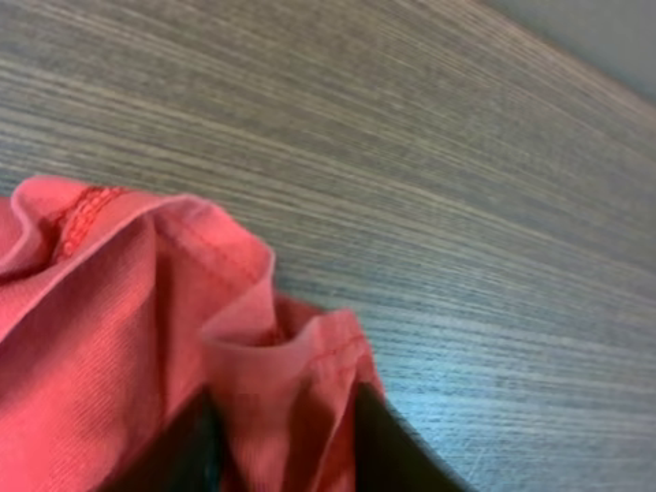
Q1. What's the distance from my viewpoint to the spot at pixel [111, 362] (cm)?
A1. 9.1 cm

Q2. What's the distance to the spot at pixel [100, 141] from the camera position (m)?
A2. 0.109 m

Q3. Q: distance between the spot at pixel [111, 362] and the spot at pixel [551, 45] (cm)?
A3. 23.4 cm

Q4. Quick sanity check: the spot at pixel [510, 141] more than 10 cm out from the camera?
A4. Yep

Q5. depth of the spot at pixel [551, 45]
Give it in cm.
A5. 22.0 cm

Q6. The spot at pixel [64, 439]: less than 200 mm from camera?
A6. Yep

